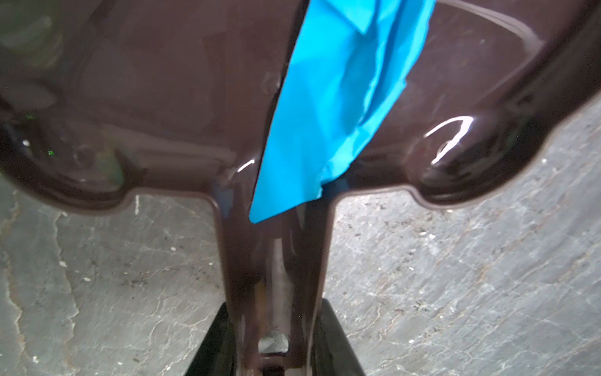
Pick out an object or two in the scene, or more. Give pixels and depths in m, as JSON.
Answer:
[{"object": "brown dustpan", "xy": [152, 70], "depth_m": 0.063}, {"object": "crumpled blue paper scrap", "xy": [346, 82], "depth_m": 0.064}]

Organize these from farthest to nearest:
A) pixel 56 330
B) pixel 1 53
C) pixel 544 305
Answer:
pixel 544 305 → pixel 56 330 → pixel 1 53

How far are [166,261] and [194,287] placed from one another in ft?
0.05

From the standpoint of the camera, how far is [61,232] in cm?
8.3

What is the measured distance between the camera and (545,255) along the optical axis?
0.386 feet

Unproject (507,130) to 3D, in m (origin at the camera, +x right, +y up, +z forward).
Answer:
(0.062, 0.016, 0.085)

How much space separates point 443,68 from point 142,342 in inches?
5.97

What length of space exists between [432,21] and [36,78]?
103 millimetres

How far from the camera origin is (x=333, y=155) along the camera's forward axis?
0.07m

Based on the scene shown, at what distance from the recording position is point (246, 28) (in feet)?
0.20

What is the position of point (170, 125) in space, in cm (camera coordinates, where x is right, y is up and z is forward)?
(-3.7, 1.7, 7.0)

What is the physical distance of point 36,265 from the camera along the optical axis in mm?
89

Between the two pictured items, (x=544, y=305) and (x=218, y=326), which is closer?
(x=218, y=326)

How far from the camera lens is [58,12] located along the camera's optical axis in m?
0.05

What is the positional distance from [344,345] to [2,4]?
0.361 feet

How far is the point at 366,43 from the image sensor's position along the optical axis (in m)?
0.06

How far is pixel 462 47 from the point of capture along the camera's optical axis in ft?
0.23

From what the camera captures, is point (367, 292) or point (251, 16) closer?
point (251, 16)
